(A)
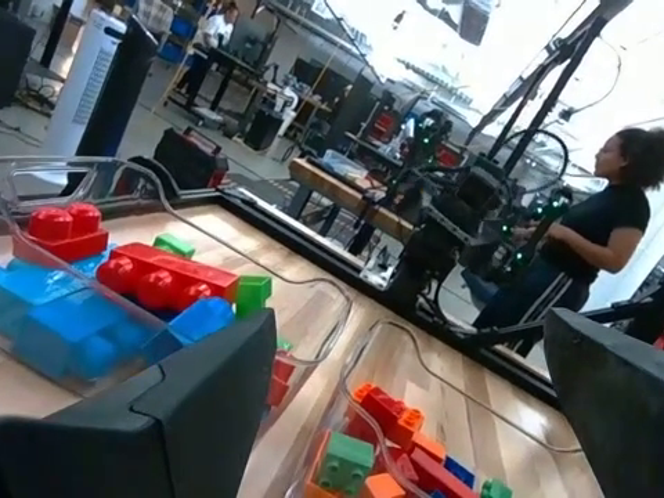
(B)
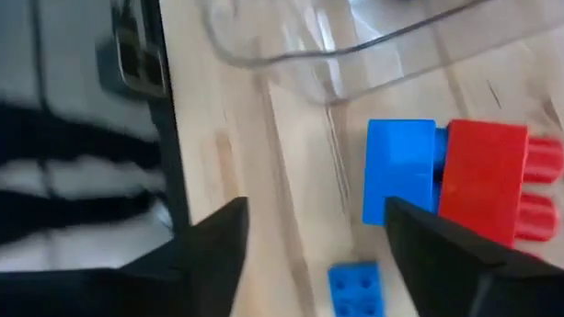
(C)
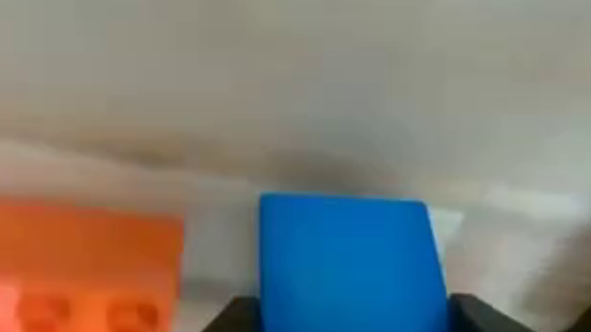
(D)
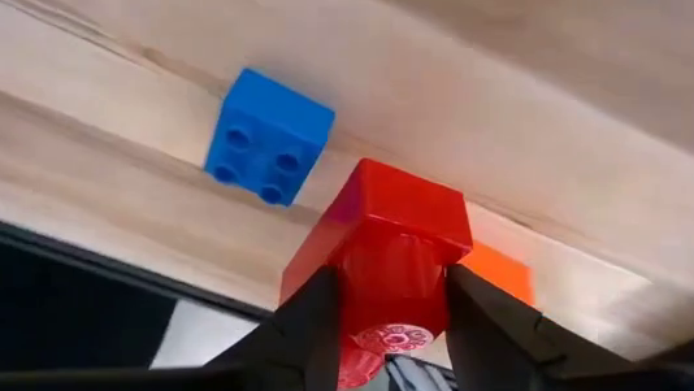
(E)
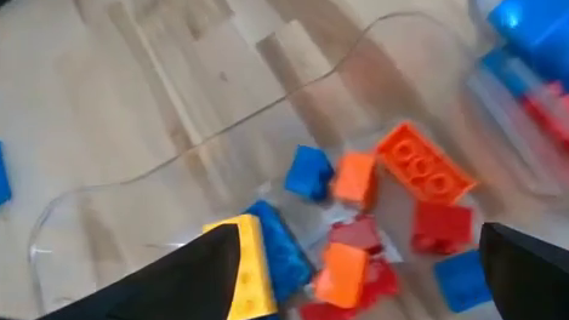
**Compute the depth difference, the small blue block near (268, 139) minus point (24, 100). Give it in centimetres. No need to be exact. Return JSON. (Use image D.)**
{"value_cm": -3}

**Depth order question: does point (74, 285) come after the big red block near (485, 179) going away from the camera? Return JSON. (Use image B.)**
{"value": false}

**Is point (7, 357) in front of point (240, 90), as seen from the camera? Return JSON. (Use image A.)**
{"value": true}

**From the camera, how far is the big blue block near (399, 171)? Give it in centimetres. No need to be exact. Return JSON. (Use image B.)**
{"value_cm": 17}

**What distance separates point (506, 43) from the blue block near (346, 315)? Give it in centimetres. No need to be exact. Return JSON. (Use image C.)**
{"value_cm": 6}

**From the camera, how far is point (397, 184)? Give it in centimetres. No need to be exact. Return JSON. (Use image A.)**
{"value_cm": 61}

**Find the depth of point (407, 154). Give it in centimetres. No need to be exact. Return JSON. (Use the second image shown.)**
{"value_cm": 17}

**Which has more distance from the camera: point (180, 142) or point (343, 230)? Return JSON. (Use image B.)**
{"value": "point (180, 142)"}

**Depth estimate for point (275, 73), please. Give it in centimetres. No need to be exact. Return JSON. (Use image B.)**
{"value_cm": 25}

